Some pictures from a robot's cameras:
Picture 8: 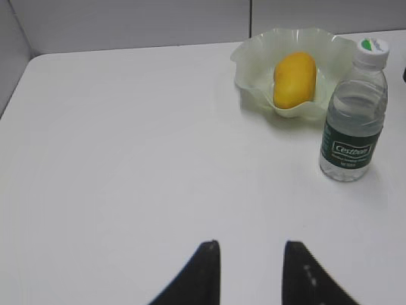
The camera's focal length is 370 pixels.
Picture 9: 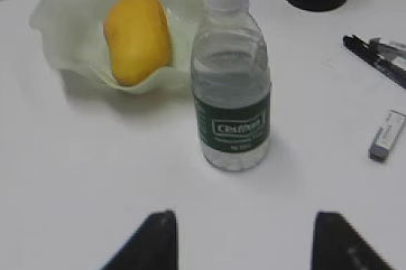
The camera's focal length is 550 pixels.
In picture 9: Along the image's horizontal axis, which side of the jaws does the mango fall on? left
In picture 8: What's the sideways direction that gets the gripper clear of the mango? left
